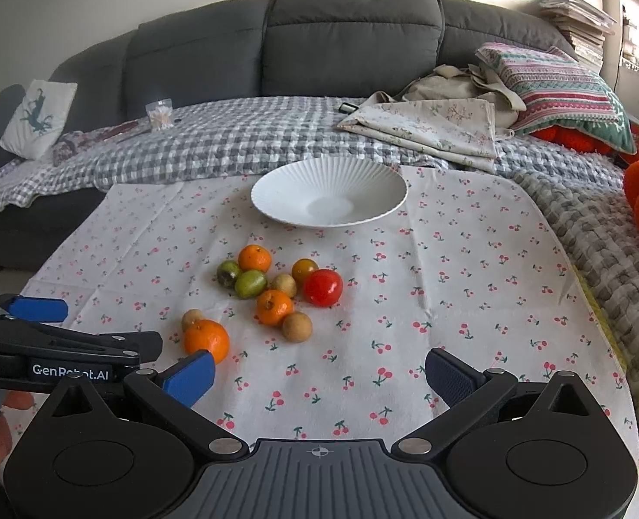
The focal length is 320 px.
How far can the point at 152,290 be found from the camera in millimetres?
352

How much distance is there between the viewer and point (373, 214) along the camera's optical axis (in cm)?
41.1

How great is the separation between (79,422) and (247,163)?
558 millimetres

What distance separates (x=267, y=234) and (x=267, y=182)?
0.316ft

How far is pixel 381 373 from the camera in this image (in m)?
0.25

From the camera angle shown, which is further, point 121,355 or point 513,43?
point 513,43

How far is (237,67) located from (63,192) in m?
0.68

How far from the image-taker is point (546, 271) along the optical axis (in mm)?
314

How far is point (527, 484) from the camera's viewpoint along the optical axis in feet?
0.12

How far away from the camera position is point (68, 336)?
0.372 feet

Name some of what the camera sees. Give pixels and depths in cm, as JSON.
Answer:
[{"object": "striped cushion", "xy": [555, 91], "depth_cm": 50.8}, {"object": "grey checked quilt", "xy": [242, 143], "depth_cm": 57.8}, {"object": "dark grey sofa", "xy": [351, 39], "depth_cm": 84.8}]

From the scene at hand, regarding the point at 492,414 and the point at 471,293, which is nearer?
the point at 492,414

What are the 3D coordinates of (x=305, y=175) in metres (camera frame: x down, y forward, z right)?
(-0.134, 0.505, -0.022)

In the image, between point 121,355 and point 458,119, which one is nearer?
point 121,355

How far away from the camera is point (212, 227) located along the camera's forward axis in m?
0.45

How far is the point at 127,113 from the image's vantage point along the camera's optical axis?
102.8 centimetres

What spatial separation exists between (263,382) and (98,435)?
212 millimetres

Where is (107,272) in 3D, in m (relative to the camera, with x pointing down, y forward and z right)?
(0.014, 0.384, -0.297)
